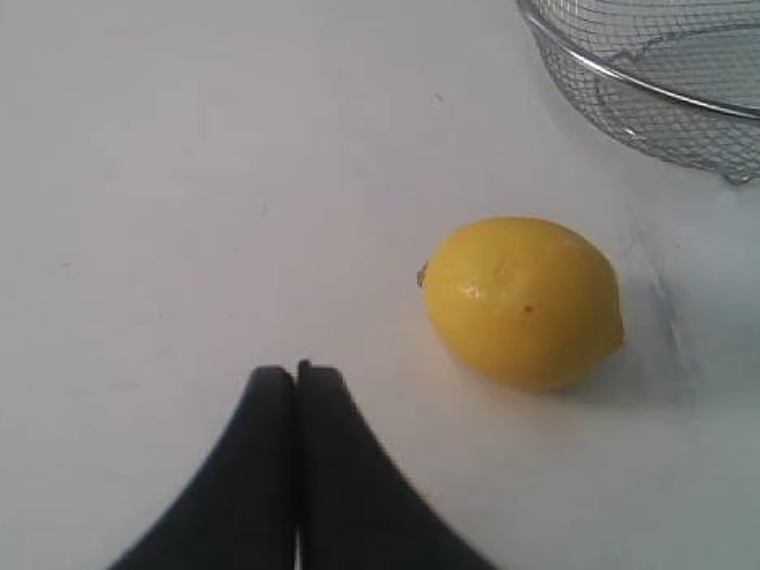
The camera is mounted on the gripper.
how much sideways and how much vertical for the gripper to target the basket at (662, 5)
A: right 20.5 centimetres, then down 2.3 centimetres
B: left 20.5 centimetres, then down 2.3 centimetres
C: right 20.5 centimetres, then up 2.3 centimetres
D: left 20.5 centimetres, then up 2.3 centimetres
C
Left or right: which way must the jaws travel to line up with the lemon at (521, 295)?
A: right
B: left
A
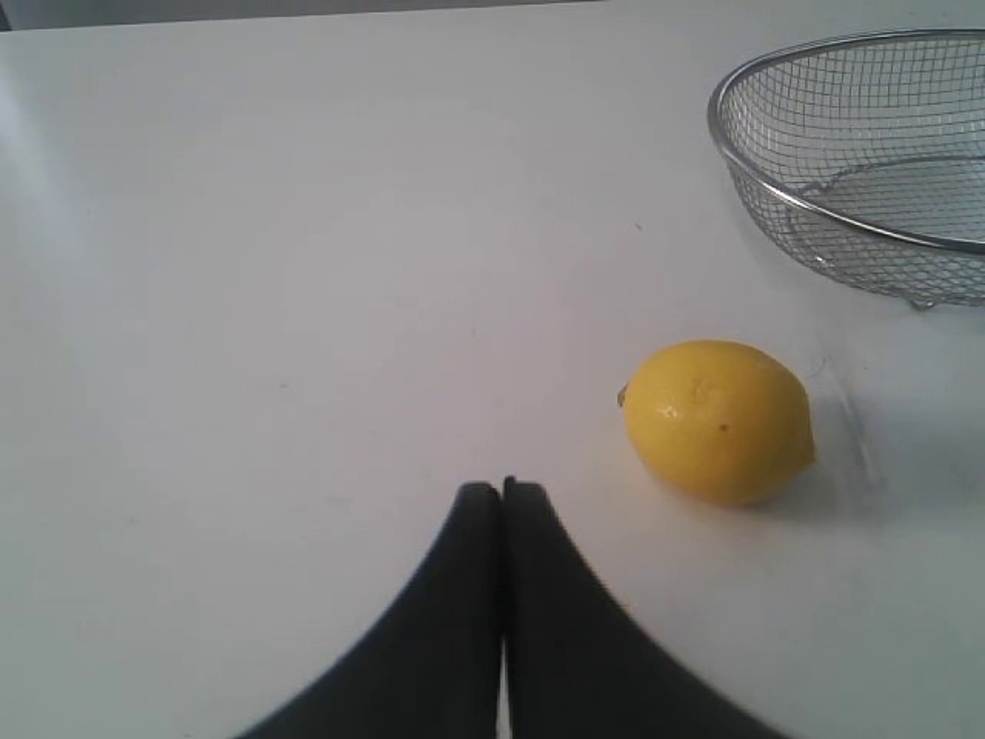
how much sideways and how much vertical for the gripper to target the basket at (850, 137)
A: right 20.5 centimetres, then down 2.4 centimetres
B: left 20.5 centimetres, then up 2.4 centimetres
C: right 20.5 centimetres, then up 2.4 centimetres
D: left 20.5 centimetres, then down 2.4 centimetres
C
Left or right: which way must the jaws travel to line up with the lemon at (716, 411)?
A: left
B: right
B
